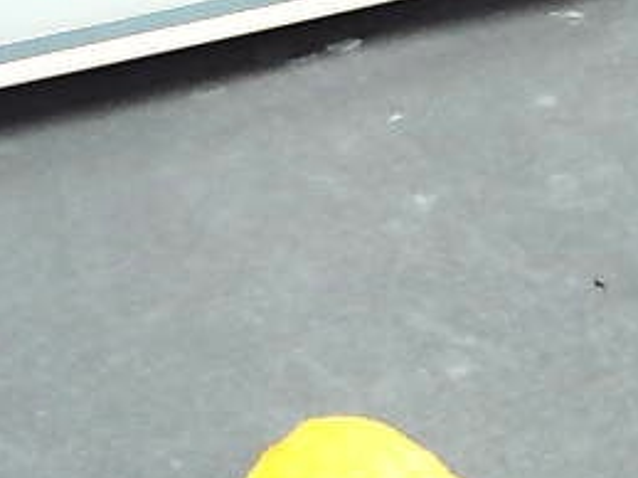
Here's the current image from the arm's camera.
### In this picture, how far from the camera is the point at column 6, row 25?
That's 15.0 in.

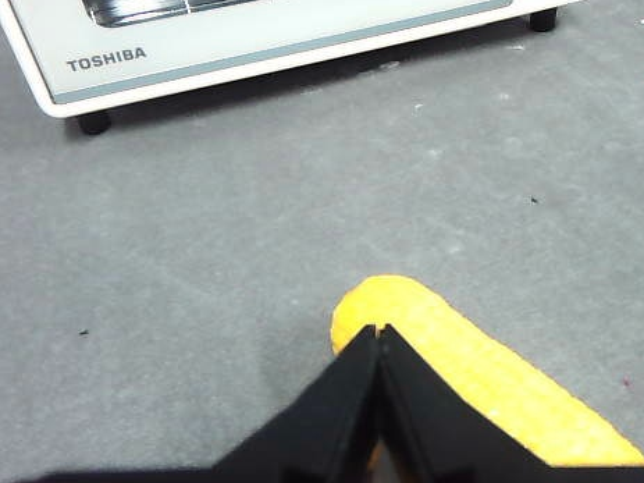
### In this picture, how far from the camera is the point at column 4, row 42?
That's 21.5 in.

